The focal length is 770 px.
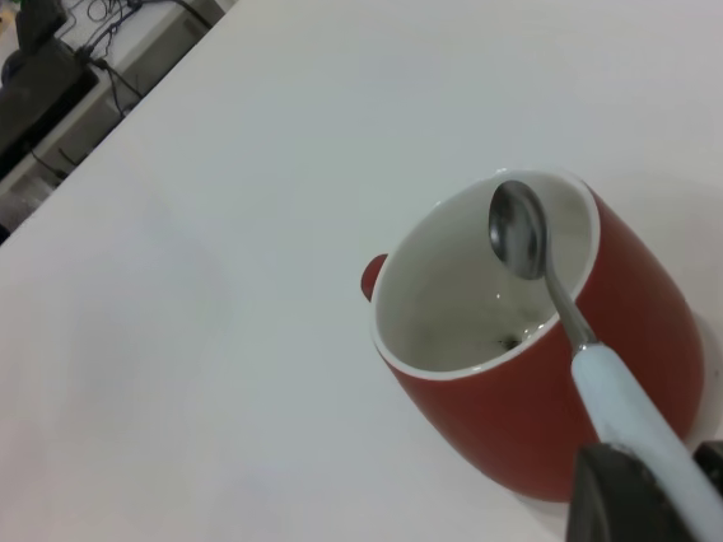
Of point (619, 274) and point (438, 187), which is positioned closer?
point (619, 274)

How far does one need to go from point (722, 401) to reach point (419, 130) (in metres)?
0.250

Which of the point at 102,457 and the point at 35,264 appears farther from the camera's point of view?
the point at 35,264

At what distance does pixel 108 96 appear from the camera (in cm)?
118.0

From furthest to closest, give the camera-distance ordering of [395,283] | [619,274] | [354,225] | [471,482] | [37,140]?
1. [37,140]
2. [354,225]
3. [471,482]
4. [395,283]
5. [619,274]

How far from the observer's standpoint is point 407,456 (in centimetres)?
32.1

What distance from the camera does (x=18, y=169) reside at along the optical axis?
117.1cm

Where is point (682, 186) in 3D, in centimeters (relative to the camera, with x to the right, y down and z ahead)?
(13.1, -3.4, 32.1)

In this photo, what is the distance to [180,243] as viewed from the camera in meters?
0.554

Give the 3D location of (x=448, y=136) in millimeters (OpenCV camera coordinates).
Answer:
(49, -75, 436)

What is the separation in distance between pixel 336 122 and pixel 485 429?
0.335 m

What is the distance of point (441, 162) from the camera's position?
0.427 metres

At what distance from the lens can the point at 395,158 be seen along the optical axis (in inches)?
17.96

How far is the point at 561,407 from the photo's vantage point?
8.54 inches

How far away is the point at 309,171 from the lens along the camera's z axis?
506mm

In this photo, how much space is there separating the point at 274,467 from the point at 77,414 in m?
0.197

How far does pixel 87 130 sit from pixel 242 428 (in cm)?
91.6

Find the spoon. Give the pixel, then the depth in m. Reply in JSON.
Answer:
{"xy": [521, 229], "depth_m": 0.197}
